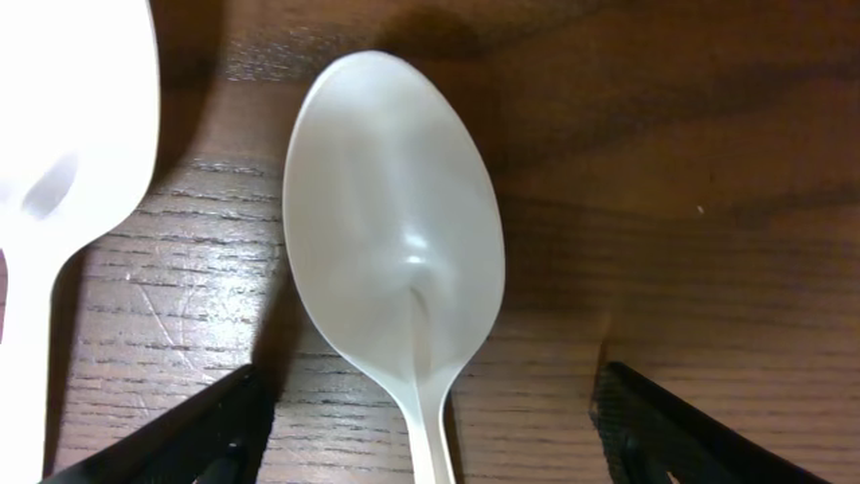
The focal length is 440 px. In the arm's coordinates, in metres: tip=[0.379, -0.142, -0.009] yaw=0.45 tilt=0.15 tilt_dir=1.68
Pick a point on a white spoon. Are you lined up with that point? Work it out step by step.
White spoon: at (395, 248)
Where the gripper would land: (425, 400)
Gap right in the picture ≈ -0.006 m
Gap up in the picture ≈ 0.035 m
Picture right, in the arm's axes = (cos(yaw), sin(yaw)) = (cos(0.45), sin(0.45)) = (0.900, 0.435)
Picture up, in the arm's axes = (-sin(yaw), cos(yaw)) = (-0.435, 0.900)
Move = gap right × picture right + gap up × picture up = -0.006 × (0.900, 0.435) + 0.035 × (-0.435, 0.900) = (-0.021, 0.029) m
New position = tip + move = (0.379, -0.142) + (-0.021, 0.029) = (0.358, -0.113) m
Distance to move = √((-0.021)² + 0.029²) = 0.036 m
Lined up (within 0.02 m)? 0.036 ≥ 0.02, so no
